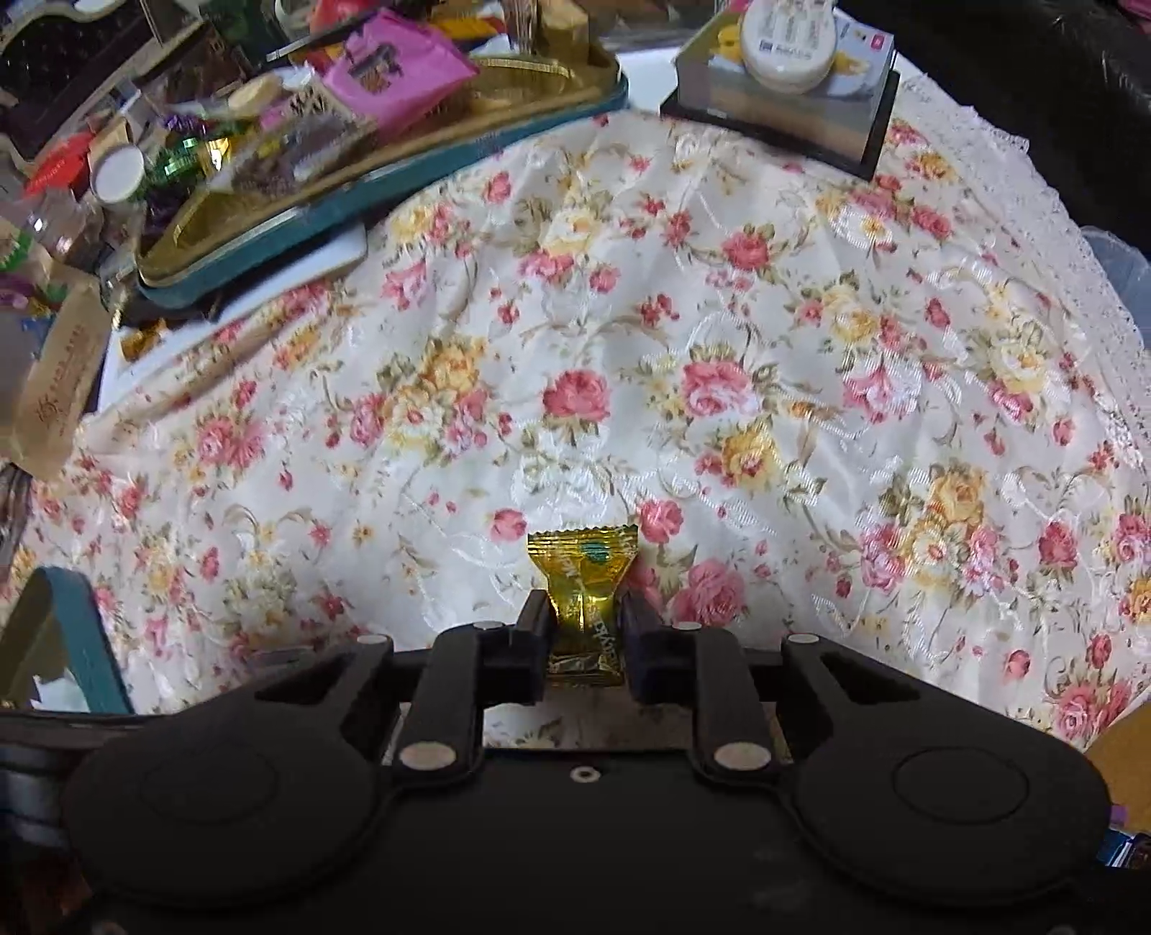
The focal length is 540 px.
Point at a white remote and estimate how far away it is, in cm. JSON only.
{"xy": [783, 85], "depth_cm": 18.8}
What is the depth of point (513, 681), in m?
0.092
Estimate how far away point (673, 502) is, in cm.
19.7
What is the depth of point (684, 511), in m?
0.195
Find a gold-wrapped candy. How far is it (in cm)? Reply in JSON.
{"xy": [583, 583], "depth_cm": 14.3}
